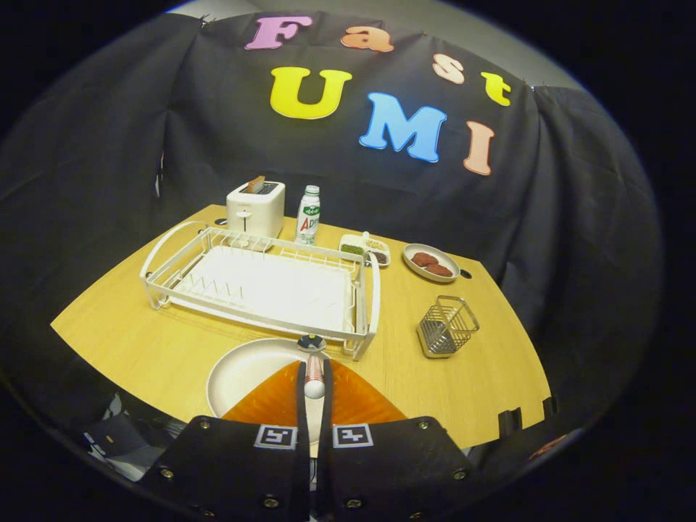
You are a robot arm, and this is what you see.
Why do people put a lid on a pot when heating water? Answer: A lid keeps the heat in, so the water boils sooner.
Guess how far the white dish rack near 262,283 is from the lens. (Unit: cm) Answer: 47.2 centimetres
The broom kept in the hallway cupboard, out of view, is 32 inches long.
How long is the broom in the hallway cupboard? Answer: 32 inches
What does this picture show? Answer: It shows a gripper reaching over a wooden table set with a dish rack, a toaster and other kitchen items in front of a black curtain.
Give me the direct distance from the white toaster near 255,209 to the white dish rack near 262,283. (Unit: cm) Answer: 20.5 centimetres
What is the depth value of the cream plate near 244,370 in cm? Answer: 27.2 centimetres
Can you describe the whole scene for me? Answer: A light wooden table stands in front of a black curtain decorated with colourful letters spelling Fast UMI. On the table are a white dish rack, a toaster with bread in it, a white and green bottle, a wire basket and some dishes, one of them holding reddish-brown pieces. A dark gripper with orange parts reaches in from the bottom.
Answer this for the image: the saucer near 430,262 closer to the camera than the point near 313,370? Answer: no
